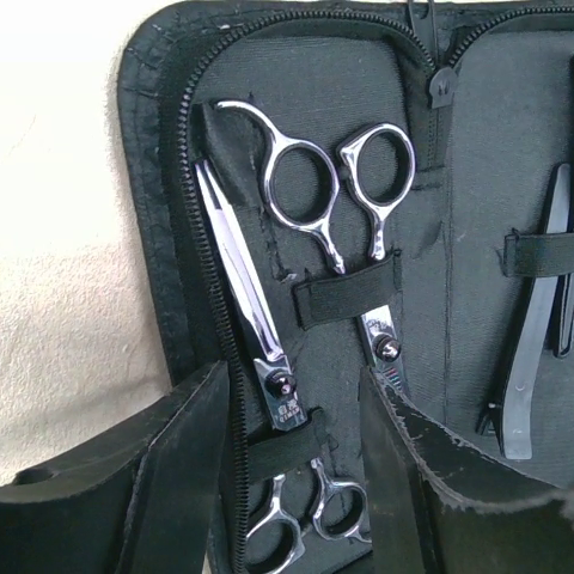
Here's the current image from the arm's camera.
1. gap between jaw tips and the black zip case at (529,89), in m? Tell me briefly.
Close to 0.135 m.
2. What left-right shift would put the TCP in line with the scissors at (279,385), in m? Tell me briefly.
0.005 m to the left, more or less.
